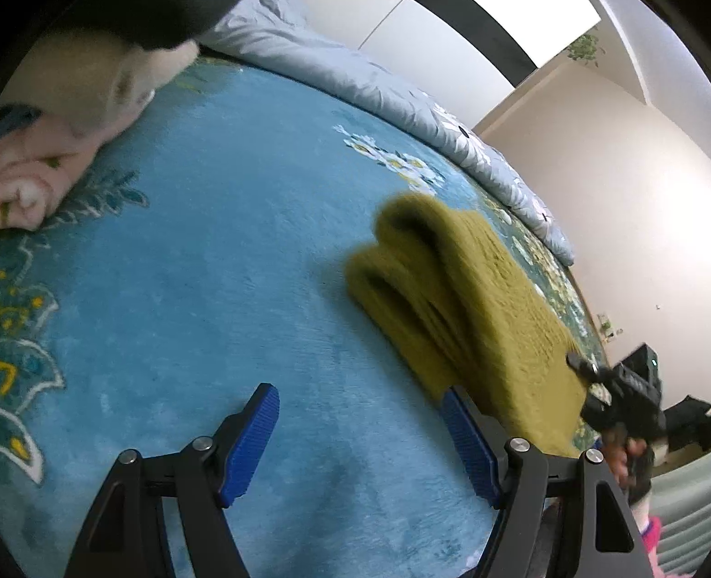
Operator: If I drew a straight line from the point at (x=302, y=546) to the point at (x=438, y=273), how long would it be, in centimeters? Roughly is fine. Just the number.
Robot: 17
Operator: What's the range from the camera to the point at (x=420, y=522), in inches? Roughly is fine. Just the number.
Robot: 5
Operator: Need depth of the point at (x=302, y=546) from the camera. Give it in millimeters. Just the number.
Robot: 90
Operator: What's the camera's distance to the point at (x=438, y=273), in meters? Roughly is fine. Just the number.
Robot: 0.17
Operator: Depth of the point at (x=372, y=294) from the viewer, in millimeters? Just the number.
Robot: 192
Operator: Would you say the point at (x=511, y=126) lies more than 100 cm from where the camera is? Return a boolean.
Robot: true
